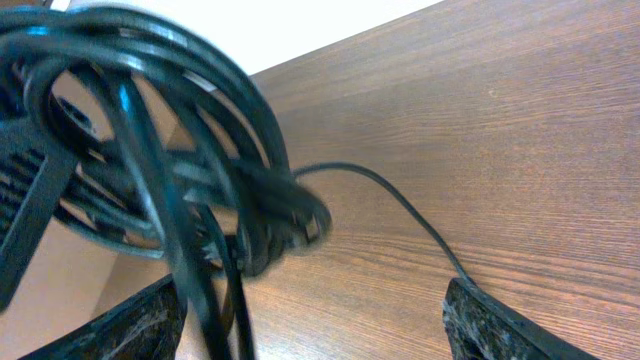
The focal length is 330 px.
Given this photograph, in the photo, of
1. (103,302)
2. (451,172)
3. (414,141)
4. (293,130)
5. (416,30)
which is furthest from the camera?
(103,302)

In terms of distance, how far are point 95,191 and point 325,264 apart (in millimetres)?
343

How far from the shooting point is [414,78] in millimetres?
476

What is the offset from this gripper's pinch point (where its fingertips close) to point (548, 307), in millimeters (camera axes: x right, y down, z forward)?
(196, 75, 178)

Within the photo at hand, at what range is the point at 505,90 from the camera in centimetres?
37.8

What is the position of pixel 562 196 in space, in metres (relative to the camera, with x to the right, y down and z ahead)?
(0.228, 0.017, 0.300)

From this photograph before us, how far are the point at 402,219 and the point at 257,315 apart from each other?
0.257 meters

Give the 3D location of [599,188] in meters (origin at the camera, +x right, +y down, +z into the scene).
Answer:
(0.250, 0.009, 0.285)

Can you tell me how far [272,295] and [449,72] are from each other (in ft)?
1.314

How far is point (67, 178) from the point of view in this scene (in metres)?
0.119

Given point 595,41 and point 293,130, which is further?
point 293,130

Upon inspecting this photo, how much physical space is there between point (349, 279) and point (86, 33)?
1.242 feet

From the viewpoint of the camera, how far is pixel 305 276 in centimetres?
45.0

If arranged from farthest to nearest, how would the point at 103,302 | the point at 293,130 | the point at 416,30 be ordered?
the point at 103,302, the point at 293,130, the point at 416,30

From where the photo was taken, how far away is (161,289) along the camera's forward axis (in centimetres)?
8.2

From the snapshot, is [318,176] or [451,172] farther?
[318,176]

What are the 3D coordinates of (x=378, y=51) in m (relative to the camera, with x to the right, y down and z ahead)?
(0.104, -0.216, 0.552)

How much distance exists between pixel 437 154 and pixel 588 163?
146 mm

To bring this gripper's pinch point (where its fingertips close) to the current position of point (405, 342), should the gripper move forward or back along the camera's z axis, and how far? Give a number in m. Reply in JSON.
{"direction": "forward", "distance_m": 0.237}

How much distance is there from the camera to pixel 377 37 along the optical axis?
0.569 m

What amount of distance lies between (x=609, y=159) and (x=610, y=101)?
0.062 metres

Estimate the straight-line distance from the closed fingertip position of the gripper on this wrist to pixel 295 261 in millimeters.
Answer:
388

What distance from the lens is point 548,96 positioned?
345 mm

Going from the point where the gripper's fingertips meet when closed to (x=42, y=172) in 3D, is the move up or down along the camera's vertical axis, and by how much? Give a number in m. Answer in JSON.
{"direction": "up", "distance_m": 0.037}

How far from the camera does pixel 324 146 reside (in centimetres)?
53.7

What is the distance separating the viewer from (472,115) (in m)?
0.393

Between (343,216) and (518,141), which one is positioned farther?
(343,216)
